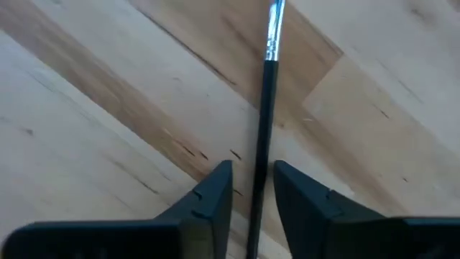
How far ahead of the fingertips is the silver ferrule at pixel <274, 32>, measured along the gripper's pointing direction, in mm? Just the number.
12
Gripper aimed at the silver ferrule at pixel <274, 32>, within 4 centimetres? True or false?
False
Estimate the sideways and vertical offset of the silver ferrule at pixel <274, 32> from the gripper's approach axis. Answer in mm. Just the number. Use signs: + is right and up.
[6, 59]
